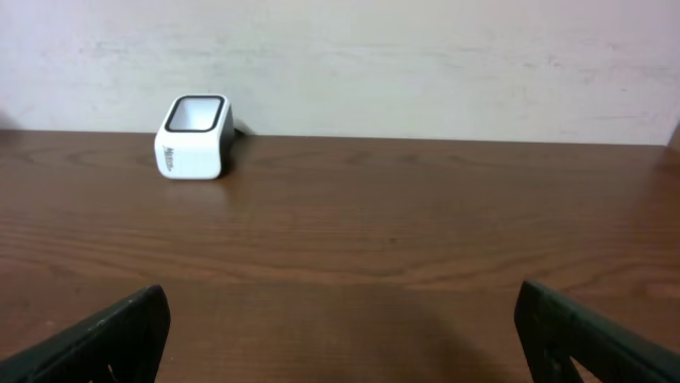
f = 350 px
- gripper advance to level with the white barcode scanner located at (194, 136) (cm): 37.0
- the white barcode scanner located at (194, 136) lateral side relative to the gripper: left
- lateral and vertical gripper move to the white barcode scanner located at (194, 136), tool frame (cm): left 19.1 / down 5.3
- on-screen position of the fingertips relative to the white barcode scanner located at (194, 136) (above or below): below
